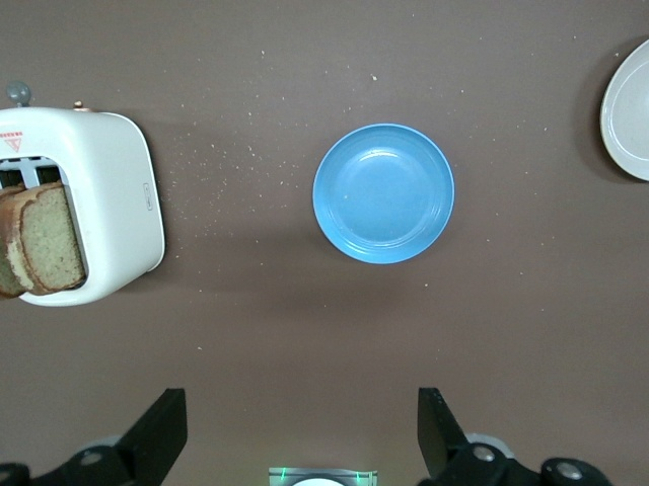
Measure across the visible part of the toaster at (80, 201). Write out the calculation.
True size ≈ 21.2 cm
Opposite edges: (64, 110), (98, 299)
Size in the image = sqrt((98 - 64)^2 + (299 - 110)^2) = 192 px
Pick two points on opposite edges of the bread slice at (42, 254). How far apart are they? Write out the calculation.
True size ≈ 10.4 cm
Opposite edges: (26, 190), (52, 293)
Size in the image = sqrt((52 - 26)^2 + (293 - 190)^2) = 106 px
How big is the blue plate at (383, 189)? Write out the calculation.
True size ≈ 19.7 cm
Opposite edges: (333, 244), (434, 143)
Size in the image = sqrt((434 - 333)^2 + (244 - 143)^2) = 143 px
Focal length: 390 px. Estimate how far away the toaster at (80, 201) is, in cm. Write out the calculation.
Distance from the camera = focal length * true size / size in the image = 390 * 21.2 / 192 = 43.1 cm
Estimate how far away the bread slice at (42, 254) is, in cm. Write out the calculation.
Distance from the camera = focal length * true size / size in the image = 390 * 10.4 / 106 = 38.3 cm
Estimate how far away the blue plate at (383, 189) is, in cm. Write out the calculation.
Distance from the camera = focal length * true size / size in the image = 390 * 19.7 / 143 = 53.7 cm
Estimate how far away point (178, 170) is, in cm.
57.1
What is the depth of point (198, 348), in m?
0.643
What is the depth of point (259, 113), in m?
0.550
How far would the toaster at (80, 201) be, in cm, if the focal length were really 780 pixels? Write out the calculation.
Distance from the camera = focal length * true size / size in the image = 780 * 21.2 / 192 = 86.1 cm
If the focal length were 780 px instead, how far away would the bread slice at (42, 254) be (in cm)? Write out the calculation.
Distance from the camera = focal length * true size / size in the image = 780 * 10.4 / 106 = 76.5 cm
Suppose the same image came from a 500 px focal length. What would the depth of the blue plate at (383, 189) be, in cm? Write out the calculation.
Distance from the camera = focal length * true size / size in the image = 500 * 19.7 / 143 = 68.9 cm
